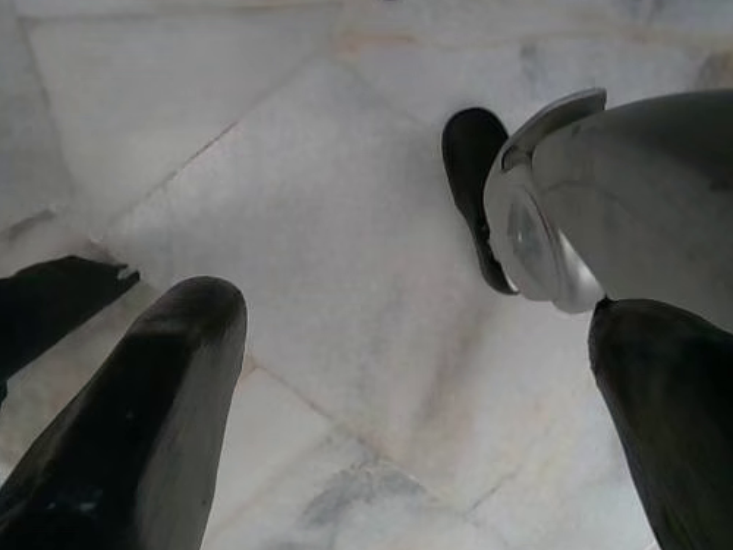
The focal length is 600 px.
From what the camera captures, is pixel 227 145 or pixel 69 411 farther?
pixel 227 145

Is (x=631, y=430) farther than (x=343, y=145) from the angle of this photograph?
No

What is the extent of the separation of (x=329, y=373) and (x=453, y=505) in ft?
0.676

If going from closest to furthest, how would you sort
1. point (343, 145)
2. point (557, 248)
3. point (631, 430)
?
point (631, 430) → point (557, 248) → point (343, 145)

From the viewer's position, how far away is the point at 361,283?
63.3cm

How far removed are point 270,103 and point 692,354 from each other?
57.4 cm

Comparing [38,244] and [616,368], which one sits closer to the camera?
[616,368]

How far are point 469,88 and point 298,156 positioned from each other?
18.6 cm

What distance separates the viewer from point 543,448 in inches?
25.80

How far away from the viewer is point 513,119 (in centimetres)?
59.1

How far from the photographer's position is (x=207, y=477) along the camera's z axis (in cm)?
8.3

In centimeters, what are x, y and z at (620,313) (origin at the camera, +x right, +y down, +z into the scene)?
(4.1, 0.6, 9.7)

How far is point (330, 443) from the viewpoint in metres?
0.673

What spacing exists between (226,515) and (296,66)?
0.510 m

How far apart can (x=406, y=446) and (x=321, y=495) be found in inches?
4.52

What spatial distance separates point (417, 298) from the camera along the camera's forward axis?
0.631 metres

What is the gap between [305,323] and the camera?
0.646 metres

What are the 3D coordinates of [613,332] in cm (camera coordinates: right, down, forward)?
(4.0, 0.9, 9.6)

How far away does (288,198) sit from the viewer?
621mm

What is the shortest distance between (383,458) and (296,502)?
0.115 meters

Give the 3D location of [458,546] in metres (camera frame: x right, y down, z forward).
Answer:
(0.104, 0.307, 0.689)

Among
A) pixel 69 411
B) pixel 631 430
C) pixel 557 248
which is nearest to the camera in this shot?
pixel 69 411

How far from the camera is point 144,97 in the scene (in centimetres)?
61.3
